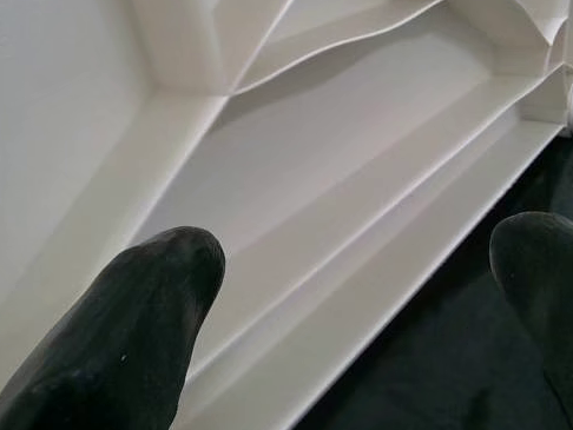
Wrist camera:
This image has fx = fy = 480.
quick q: the point at [89, 19] farther from cam than the point at [157, 288]? True or false?
=> true
The point at [568, 349] or the point at [111, 44]: which one is nearer the camera?
=> the point at [568, 349]
Let me check the distance from the point at [568, 349] to the point at [172, 337]. Give it in millimetres. Roughly is fine.
=> 64 millimeters
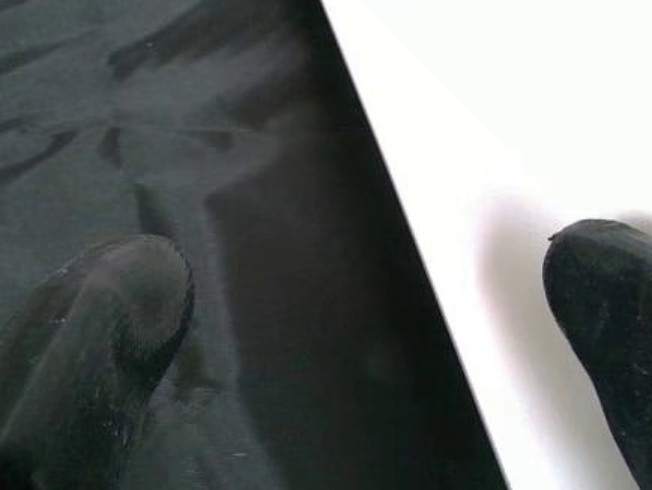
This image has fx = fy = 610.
quick q: the point at [341, 349] farther from cam than the point at [184, 142]? True or false?
=> false
The point at [589, 205] or the point at [143, 307]: which one is nearer the camera?
=> the point at [143, 307]
Let me check the distance from the point at [143, 307] to the point at [577, 253]. Give it in millimetres. Roughly is fine.
=> 63 millimeters
